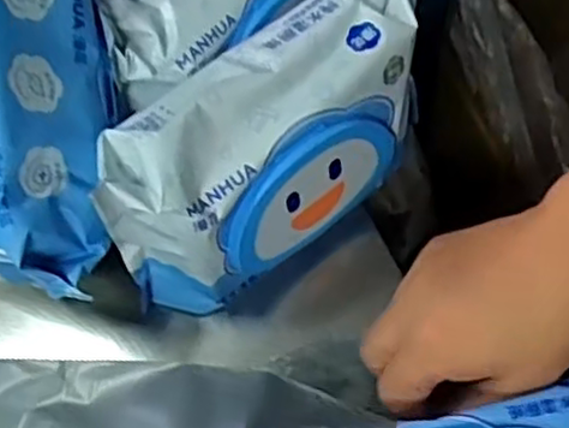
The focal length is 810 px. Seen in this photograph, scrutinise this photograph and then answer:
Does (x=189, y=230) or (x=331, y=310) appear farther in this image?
(x=331, y=310)

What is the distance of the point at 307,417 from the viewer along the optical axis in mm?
352

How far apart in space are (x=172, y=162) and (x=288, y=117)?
0.204 ft

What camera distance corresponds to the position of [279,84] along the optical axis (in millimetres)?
408

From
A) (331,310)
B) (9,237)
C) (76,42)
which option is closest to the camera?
(9,237)

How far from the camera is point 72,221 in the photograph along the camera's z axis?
0.398 metres

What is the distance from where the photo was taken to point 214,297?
17.42 inches

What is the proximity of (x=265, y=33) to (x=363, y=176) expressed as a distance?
0.091 meters

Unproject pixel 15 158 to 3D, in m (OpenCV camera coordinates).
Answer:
(-0.124, -0.025, 0.382)

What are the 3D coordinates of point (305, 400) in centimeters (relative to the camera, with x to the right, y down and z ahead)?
(1.0, 8.6, 36.4)

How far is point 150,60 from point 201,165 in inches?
2.90

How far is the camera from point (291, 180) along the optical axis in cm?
41.3

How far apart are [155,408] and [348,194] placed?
0.160 metres

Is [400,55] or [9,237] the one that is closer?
[9,237]

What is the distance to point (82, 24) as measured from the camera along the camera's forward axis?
0.416 meters

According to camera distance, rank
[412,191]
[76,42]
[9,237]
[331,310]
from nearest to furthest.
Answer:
[9,237] < [76,42] < [331,310] < [412,191]

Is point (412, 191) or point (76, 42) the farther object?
point (412, 191)

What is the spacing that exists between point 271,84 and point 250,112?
1.8cm

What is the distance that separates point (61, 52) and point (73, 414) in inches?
6.88

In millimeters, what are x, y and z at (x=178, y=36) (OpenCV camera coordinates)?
(-55, -91, 434)

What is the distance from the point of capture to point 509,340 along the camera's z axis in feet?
1.138

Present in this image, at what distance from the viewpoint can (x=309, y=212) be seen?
0.435 metres

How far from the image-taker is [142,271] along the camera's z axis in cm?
44.0
